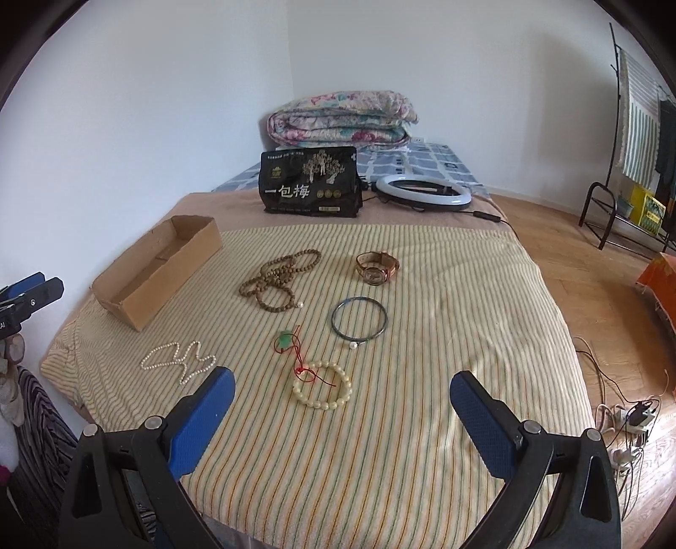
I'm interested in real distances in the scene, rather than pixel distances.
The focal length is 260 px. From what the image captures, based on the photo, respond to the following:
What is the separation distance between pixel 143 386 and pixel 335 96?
1.327 meters

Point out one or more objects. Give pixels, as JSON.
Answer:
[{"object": "pearl necklace", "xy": [177, 362]}, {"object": "pale bead bracelet", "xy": [323, 384]}, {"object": "dark bangle", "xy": [359, 318]}, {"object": "ring light", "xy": [422, 192]}, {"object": "watch", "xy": [377, 267]}]

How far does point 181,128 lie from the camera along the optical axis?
64.3 centimetres

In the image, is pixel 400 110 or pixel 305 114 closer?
pixel 400 110

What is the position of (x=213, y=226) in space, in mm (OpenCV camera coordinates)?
(-240, -127, 444)

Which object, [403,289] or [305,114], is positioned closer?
[403,289]

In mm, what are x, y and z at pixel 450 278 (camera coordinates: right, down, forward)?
(168, -23, 368)

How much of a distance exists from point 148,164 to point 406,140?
1.112m

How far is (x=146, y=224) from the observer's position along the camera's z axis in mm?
618

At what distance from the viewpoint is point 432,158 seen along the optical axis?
1051mm

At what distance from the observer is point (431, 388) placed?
0.244 m

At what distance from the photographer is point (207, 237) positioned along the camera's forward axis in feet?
1.427

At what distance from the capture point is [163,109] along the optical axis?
533 millimetres

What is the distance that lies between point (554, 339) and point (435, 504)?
0.269 m

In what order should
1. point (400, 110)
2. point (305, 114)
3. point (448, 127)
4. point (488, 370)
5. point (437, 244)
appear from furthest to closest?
1. point (448, 127)
2. point (305, 114)
3. point (400, 110)
4. point (437, 244)
5. point (488, 370)

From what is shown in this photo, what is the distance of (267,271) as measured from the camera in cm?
41.0

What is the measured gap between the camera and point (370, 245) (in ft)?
1.452

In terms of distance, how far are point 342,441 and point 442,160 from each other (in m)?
1.220
